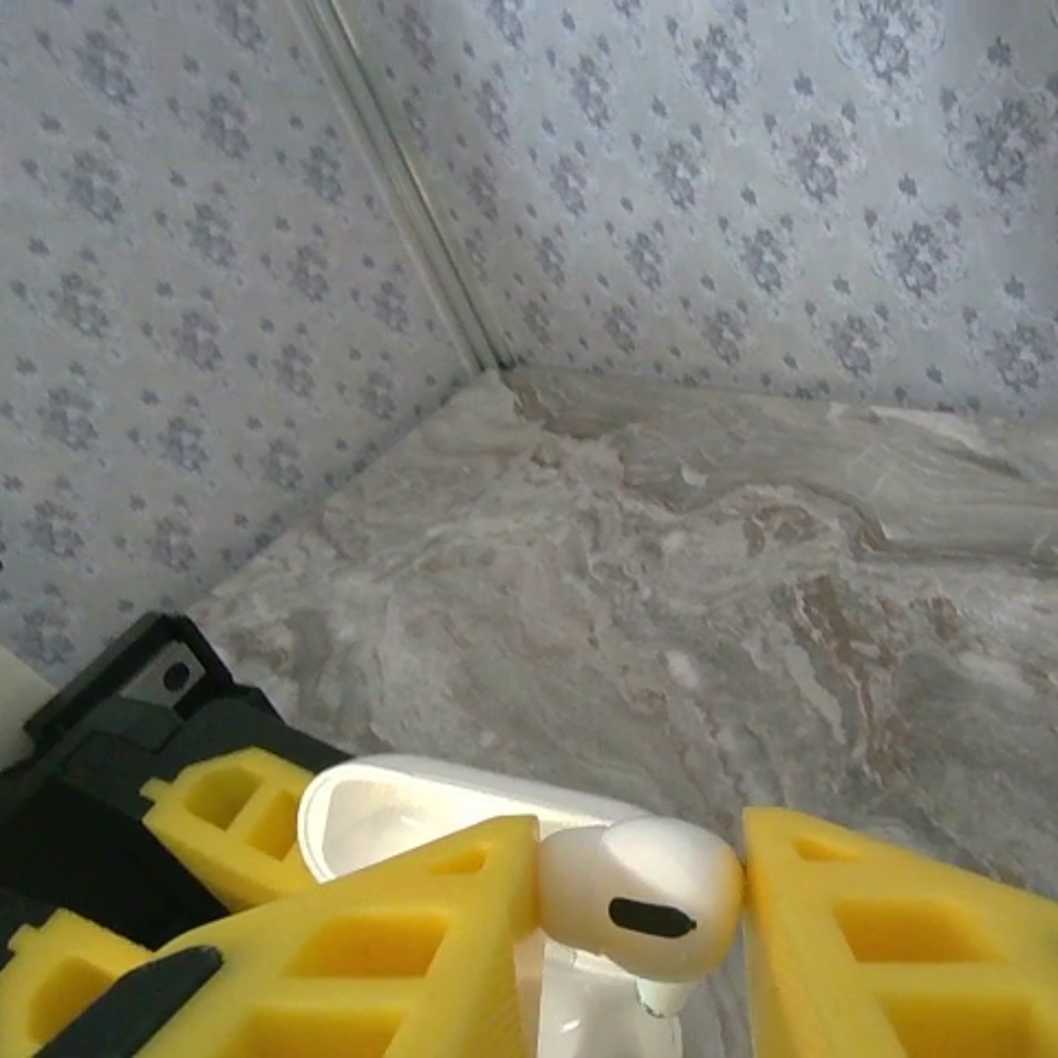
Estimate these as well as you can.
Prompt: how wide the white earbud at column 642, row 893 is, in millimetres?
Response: Approximately 21 millimetres

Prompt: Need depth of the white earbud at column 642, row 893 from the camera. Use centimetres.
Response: Approximately 8.4 centimetres

